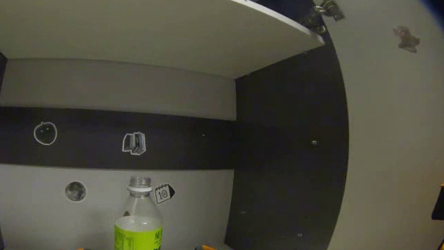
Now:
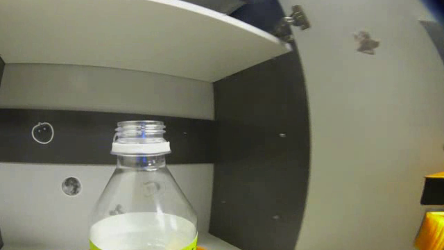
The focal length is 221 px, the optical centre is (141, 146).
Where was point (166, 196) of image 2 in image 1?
[146, 208]
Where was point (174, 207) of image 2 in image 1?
[150, 213]
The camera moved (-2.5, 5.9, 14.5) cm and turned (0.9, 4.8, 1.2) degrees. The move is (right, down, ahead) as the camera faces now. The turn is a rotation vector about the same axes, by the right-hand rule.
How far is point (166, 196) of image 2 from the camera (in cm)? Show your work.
In image 1: (146, 208)
Lens distortion: too large to triangulate
Depth: about 10.6 cm
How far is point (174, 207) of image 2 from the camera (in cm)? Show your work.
In image 1: (150, 213)
Lens distortion: too large to triangulate
Depth: about 10.6 cm
